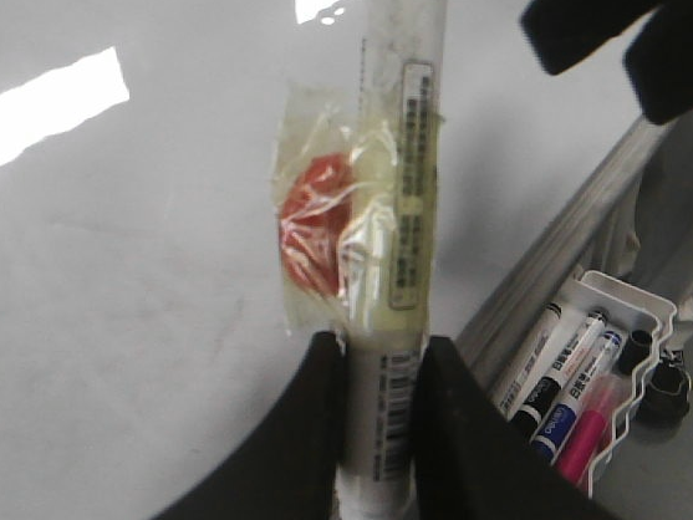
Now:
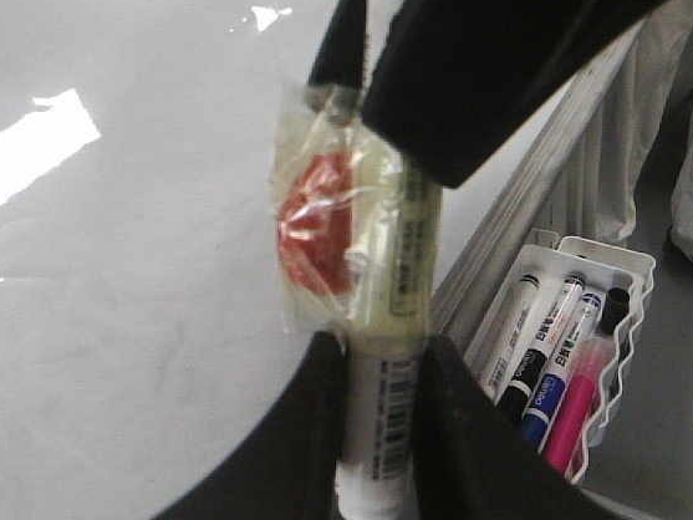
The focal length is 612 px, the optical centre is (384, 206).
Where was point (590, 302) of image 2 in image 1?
[610, 340]
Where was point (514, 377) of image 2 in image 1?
[526, 402]
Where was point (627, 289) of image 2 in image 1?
[651, 332]
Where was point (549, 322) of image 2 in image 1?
[567, 353]
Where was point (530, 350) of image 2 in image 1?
[545, 378]
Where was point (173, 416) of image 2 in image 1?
[223, 390]
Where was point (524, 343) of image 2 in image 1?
[540, 370]
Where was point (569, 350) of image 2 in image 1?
[584, 383]
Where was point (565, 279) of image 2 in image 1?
[588, 313]
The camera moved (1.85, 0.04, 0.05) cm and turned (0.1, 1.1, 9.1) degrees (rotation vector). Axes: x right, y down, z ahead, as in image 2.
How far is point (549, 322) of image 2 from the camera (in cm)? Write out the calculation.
Same point in image 1: (567, 353)
Lens distortion: small
Corrected for the turn = (567, 353) rotated by (-0.1, -1.1, -9.1) degrees = (575, 324)
Disparity in x = 575 - 549 = 26 px
Pixels from centre = 575 - 384 = 191 px
Depth = (focal length · move right - pixels from centre · move ahead) / disparity = (612 · 1.85 - 191 · 0.05) / 26 = (1132.2 - 9.55) / 26 = 1122.65 / 26 = 43.2 cm
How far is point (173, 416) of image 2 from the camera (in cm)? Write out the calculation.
Same point in image 1: (223, 390)
Lens distortion: small
Corrected for the turn = (223, 390) rotated by (-0.1, -1.1, -9.1) degrees = (242, 416)
Disparity in x = 242 - 173 = 69 px
Pixels from centre = 242 - 384 = -142 px
Depth = (focal length · move right - pixels from centre · move ahead) / disparity = (612 · 1.85 - (-142) · 0.05) / 69 = (1132.2 - (-7.1)) / 69 = 1139.3 / 69 = 16.5 cm
